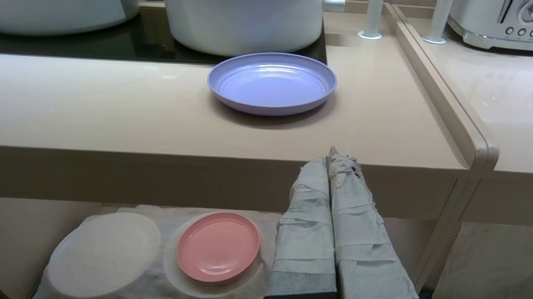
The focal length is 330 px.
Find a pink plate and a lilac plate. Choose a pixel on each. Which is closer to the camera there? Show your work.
Pink plate: pixel (217, 251), depth: about 75.8 cm
Lilac plate: pixel (267, 84), depth: about 52.4 cm
Comparison: 52.4 < 75.8
Closer to the camera: lilac plate
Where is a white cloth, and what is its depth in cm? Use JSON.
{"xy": [532, 277], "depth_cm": 73.1}
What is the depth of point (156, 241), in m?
0.784
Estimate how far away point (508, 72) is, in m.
0.623
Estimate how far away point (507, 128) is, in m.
0.467
